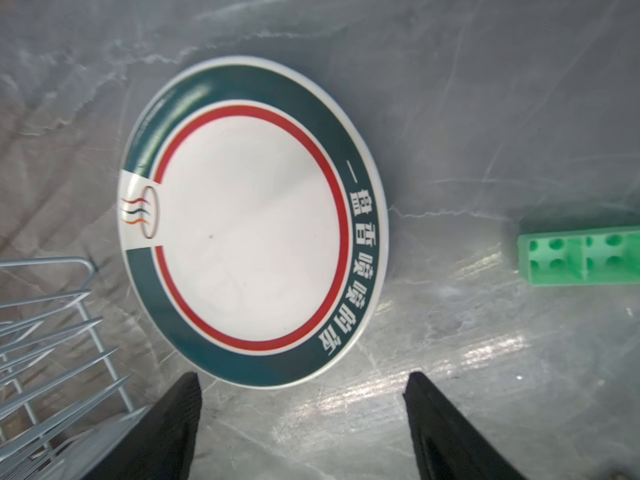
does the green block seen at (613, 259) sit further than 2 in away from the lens yes
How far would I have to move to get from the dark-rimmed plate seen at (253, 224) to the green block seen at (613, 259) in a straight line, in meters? 0.172 m
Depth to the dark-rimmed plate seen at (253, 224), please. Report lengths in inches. 6.6 in
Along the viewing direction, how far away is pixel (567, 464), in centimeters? 14.9 cm
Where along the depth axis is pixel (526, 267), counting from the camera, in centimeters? 12.8 cm
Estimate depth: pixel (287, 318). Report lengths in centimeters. 16.6 cm
